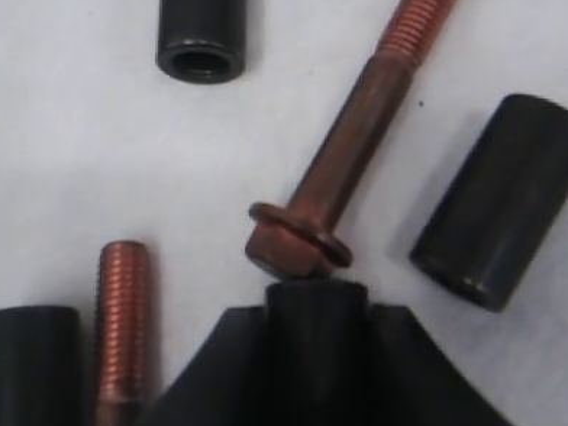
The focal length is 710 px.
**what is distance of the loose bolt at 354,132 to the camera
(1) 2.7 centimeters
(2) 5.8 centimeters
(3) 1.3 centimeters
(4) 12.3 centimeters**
4

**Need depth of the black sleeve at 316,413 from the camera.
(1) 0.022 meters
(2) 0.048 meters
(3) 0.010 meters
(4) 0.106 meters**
4

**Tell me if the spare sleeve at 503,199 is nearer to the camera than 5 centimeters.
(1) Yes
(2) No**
2

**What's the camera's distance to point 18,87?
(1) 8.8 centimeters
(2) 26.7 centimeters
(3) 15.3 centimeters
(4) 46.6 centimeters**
3

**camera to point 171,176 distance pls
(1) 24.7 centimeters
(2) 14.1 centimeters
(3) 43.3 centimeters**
2

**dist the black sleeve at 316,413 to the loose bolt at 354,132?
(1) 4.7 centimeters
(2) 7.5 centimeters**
1

